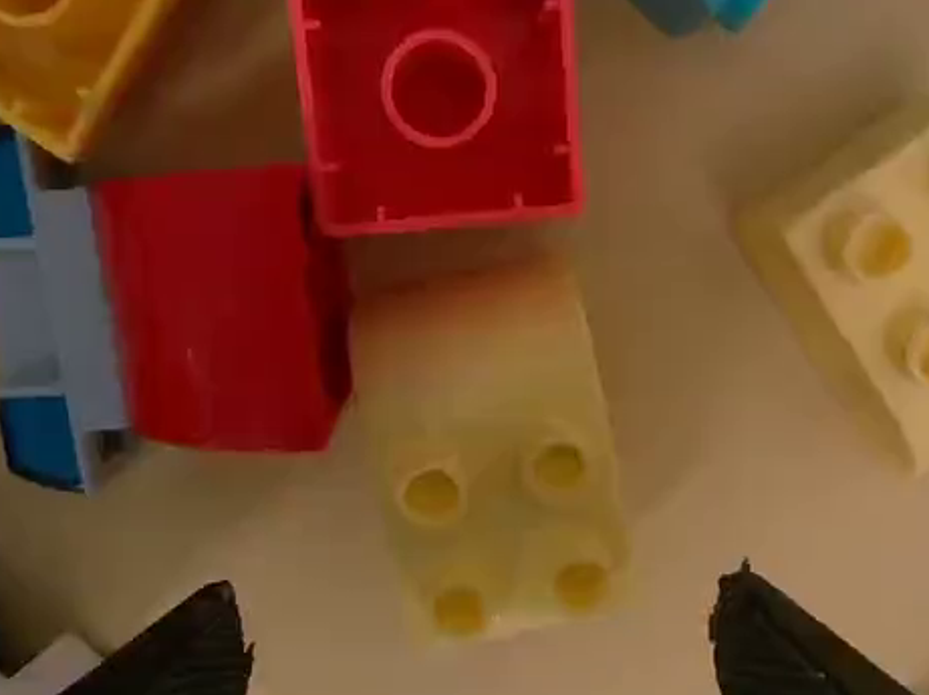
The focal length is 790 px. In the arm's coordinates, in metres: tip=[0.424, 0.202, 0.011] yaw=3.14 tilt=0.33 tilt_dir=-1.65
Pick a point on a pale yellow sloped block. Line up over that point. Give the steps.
Pale yellow sloped block: at (492, 454)
Where the gripper would land: (480, 589)
Gap right in the picture ≈ 0.002 m
Gap up in the picture ≈ 0.019 m
Picture right, in the arm's axes = (cos(yaw), sin(yaw)) = (cos(3.14), sin(3.14)) = (-1.000, 0.002)
Picture up, in the arm's axes = (-sin(yaw), cos(yaw)) = (-0.002, -1.000)
Move = gap right × picture right + gap up × picture up = 0.002 × (-1.000, 0.002) + 0.019 × (-0.002, -1.000) = (-0.002, -0.019) m
Goal = tip + move = (0.424, 0.202) + (-0.002, -0.019) = (0.422, 0.183) m
Distance to move = √((-0.002)² + (-0.019)²) = 0.019 m
Lined up before moving (within 0.02 m)? 0.019 < 0.02, so yes
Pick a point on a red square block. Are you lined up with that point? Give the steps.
Red square block: at (438, 87)
Where the gripper would land: (480, 589)
Gap right in the picture ≈ -0.004 m
Gap up in the picture ≈ 0.064 m
Picture right, in the arm's axes = (cos(yaw), sin(yaw)) = (cos(3.14), sin(3.14)) = (-1.000, 0.002)
Picture up, in the arm's axes = (-sin(yaw), cos(yaw)) = (-0.002, -1.000)
Move = gap right × picture right + gap up × picture up = -0.004 × (-1.000, 0.002) + 0.064 × (-0.002, -1.000) = (0.004, -0.064) m
Goal = tip + move = (0.424, 0.202) + (0.004, -0.064) = (0.428, 0.138) m
Distance to move = √(0.004² + (-0.064)²) = 0.064 m
Lined up (within 0.02 m)? 0.064 ≥ 0.02, so no
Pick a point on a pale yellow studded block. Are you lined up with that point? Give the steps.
Pale yellow studded block: at (925, 279)
Where the gripper would land: (480, 589)
Gap right in the picture ≈ 0.059 m
Gap up in the picture ≈ 0.040 m
Picture right, in the arm's axes = (cos(yaw), sin(yaw)) = (cos(3.14), sin(3.14)) = (-1.000, 0.002)
Picture up, in the arm's axes = (-sin(yaw), cos(yaw)) = (-0.002, -1.000)
Move = gap right × picture right + gap up × picture up = 0.059 × (-1.000, 0.002) + 0.040 × (-0.002, -1.000) = (-0.059, -0.040) m
Goal = tip + move = (0.424, 0.202) + (-0.059, -0.040) = (0.365, 0.162) m
Distance to move = √((-0.059)² + (-0.040)²) = 0.071 m
Lined up (within 0.02 m)? 0.071 ≥ 0.02, so no
